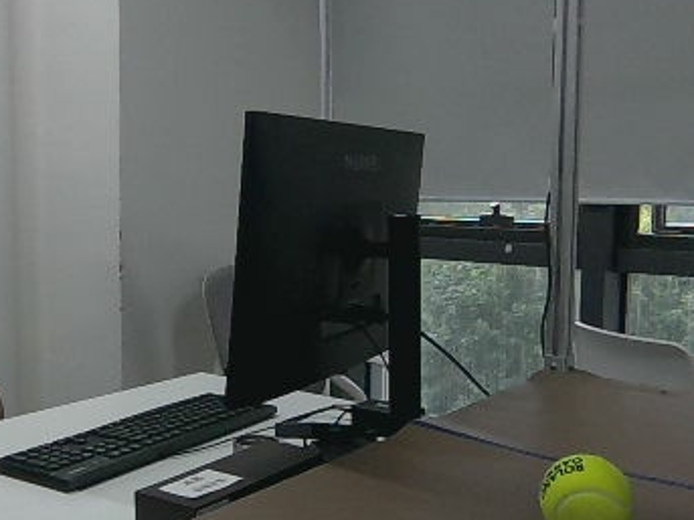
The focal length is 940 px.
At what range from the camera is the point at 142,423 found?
1317 millimetres

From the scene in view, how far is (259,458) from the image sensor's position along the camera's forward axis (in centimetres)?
103.9

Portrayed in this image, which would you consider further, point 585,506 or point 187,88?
point 187,88

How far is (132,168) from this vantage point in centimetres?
225.5

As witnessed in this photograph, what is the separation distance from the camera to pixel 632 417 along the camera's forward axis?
1.120 meters

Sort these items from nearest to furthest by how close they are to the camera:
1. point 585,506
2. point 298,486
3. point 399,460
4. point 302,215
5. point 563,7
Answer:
point 585,506, point 298,486, point 399,460, point 302,215, point 563,7

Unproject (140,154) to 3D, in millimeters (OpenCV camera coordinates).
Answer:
(-507, -259, 2278)

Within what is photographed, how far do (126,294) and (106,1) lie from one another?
70.6 centimetres

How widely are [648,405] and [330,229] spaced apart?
44.8 centimetres

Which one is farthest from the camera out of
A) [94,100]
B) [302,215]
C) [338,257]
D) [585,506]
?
[94,100]

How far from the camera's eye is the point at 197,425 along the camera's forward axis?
4.302 ft

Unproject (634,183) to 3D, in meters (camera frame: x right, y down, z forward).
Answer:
(0.736, -0.198, 2.496)

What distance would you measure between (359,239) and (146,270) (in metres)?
1.231

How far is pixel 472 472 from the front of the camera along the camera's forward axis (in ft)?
2.979

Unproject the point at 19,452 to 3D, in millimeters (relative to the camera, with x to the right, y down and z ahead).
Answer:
(-442, 260, 1233)

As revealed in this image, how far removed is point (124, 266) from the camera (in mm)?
2250

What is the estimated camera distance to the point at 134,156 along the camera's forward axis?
7.414 feet

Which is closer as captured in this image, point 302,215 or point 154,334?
point 302,215

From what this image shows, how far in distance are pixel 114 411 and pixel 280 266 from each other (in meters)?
0.559

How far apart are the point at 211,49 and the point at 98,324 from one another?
78.9 centimetres

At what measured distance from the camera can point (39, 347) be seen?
94.14 inches

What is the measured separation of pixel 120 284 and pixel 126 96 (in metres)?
0.455

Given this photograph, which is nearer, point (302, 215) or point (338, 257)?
point (302, 215)
